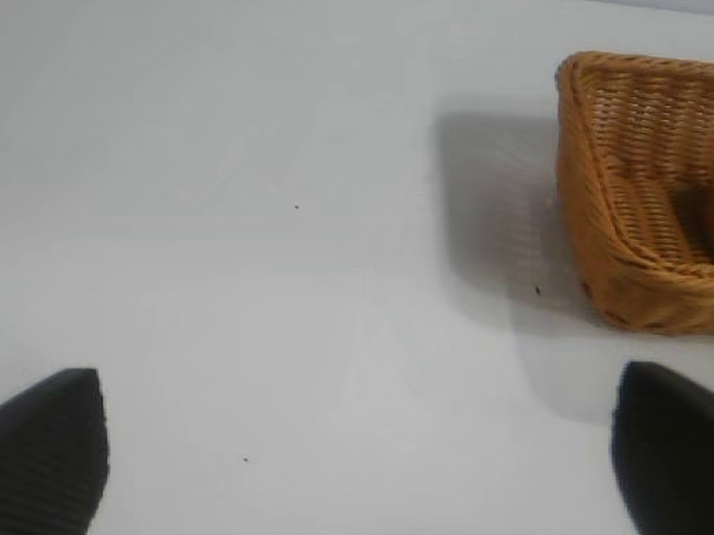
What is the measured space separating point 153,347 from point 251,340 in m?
0.06

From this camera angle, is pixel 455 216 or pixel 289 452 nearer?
pixel 289 452

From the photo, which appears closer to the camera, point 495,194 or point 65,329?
point 65,329

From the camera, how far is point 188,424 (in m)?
0.39

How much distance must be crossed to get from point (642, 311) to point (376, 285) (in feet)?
0.52

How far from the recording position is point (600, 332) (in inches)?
17.84

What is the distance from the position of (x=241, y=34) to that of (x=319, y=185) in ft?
0.59

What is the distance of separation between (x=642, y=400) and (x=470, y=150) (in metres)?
0.45

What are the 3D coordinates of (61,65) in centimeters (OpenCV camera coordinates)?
(-22.3, -15.2, 55.6)

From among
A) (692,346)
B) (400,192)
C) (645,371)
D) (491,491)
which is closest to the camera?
(645,371)

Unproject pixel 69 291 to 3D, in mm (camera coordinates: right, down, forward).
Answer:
(-169, 14, 435)

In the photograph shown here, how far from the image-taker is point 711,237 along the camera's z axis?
0.49 metres

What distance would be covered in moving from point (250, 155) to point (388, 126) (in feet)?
0.36

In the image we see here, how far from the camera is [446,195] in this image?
1.680ft

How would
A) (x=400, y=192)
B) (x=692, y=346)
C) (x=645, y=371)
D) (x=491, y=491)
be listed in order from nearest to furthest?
1. (x=645, y=371)
2. (x=491, y=491)
3. (x=692, y=346)
4. (x=400, y=192)

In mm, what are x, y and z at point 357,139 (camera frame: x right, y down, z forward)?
(1, -95, 539)

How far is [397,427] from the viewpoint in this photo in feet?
1.32

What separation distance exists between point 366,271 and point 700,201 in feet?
0.81

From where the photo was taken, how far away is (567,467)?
39.7 centimetres

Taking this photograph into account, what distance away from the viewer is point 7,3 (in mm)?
596

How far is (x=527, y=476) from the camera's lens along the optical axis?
0.39 meters

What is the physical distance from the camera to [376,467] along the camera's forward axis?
0.39m

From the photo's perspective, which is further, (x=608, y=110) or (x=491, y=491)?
(x=608, y=110)
